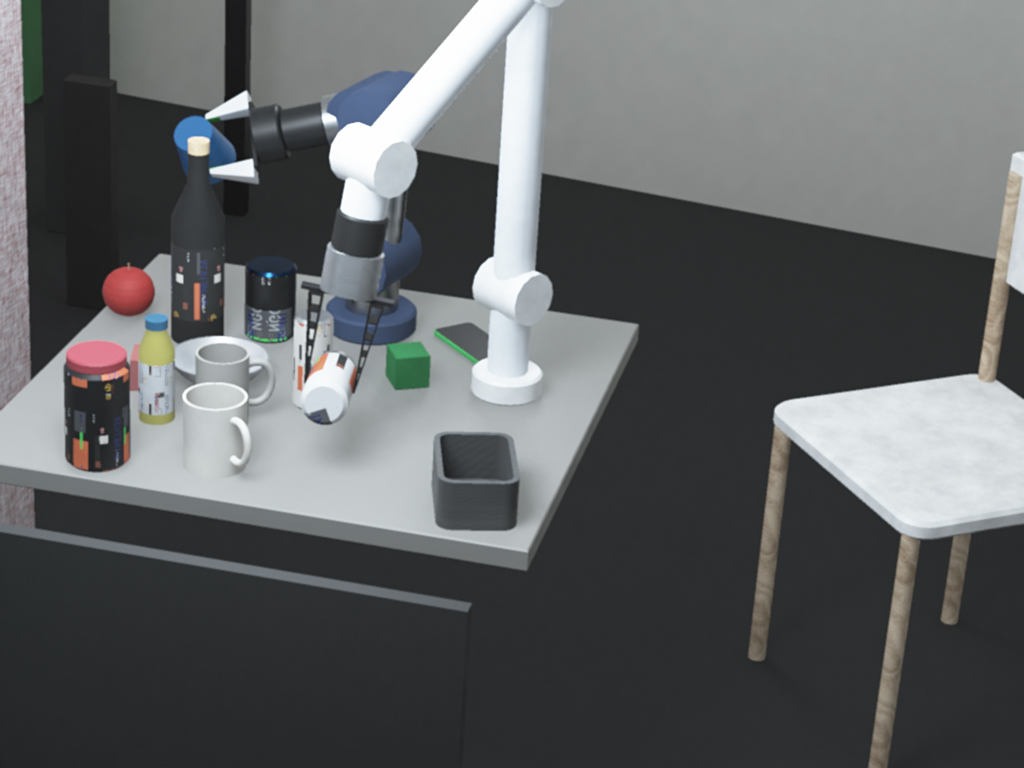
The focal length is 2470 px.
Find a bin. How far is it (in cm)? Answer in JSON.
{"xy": [475, 481], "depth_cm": 307.4}
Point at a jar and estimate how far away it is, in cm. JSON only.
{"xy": [329, 388], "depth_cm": 313.7}
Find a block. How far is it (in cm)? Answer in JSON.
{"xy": [408, 365], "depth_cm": 344.5}
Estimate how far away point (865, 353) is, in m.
5.275
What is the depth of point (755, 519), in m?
4.558
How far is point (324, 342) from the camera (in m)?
3.339
